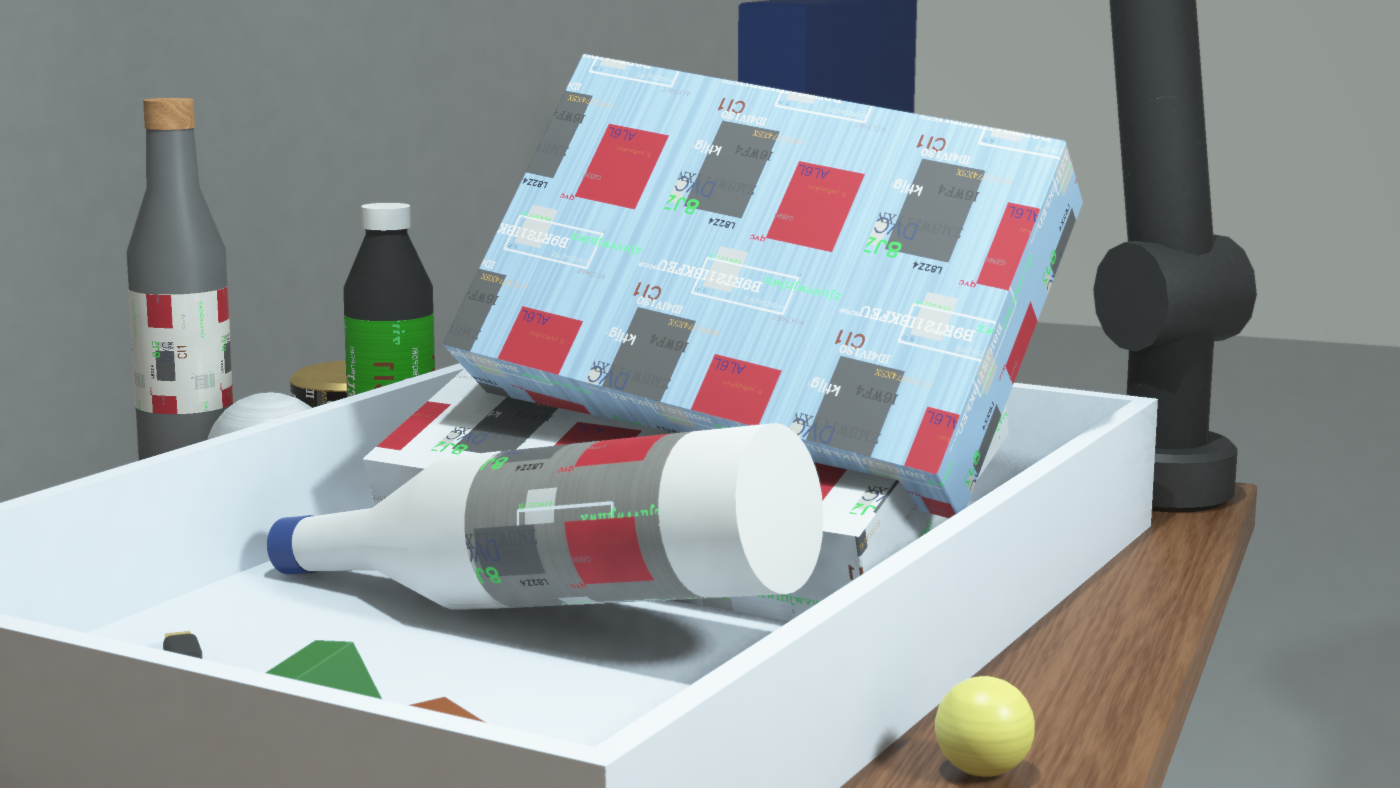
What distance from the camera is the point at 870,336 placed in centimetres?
99.6

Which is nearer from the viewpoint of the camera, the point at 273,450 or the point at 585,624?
the point at 585,624

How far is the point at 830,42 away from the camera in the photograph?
295.3 centimetres

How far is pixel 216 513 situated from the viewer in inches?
41.17

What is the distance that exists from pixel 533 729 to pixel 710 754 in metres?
0.172

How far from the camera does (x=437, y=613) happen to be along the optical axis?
1004mm

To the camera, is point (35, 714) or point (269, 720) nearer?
point (269, 720)

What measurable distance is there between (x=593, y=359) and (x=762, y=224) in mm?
111

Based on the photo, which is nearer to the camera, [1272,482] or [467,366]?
[467,366]

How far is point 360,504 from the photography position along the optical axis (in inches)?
45.32

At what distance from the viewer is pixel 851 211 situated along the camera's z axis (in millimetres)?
1032

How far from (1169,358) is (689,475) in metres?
0.416

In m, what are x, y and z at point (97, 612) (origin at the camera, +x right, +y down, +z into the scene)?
(-0.290, 0.105, 0.979)

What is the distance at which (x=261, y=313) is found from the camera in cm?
400.4

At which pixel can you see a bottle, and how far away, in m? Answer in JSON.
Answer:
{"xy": [176, 292], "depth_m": 1.242}

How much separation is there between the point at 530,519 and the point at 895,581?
0.185m

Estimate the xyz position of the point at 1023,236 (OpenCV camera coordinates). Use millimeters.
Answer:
(158, -77, 994)

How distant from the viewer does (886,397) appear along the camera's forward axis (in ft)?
3.211
